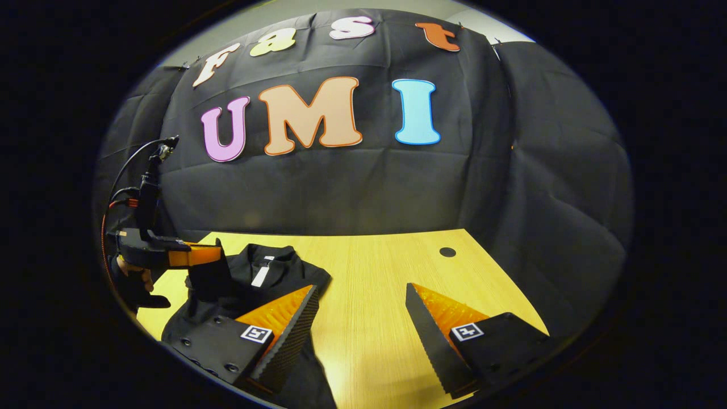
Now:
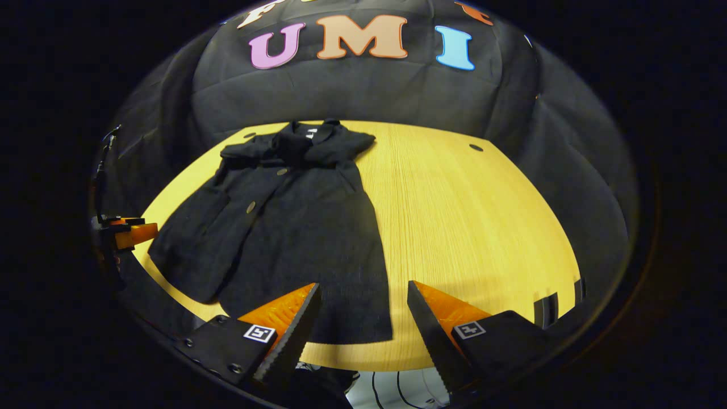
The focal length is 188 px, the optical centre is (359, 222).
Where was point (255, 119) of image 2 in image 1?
[219, 223]
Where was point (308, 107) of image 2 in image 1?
[267, 216]
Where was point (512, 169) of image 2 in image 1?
[493, 270]
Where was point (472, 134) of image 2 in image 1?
[444, 228]
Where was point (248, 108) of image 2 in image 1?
[210, 210]
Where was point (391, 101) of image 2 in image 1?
[351, 206]
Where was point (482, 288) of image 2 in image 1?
out of view
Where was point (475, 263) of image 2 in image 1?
out of view
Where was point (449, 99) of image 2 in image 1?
[415, 192]
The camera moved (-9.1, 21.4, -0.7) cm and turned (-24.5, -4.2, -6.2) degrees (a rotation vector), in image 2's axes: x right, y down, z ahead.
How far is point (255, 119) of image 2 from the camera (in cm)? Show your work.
Same point in image 1: (219, 223)
Lens distortion: too large to triangulate
Depth ≈ 69.6 cm
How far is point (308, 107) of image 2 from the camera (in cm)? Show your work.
Same point in image 1: (267, 216)
Lens distortion: too large to triangulate
Depth ≈ 66.5 cm
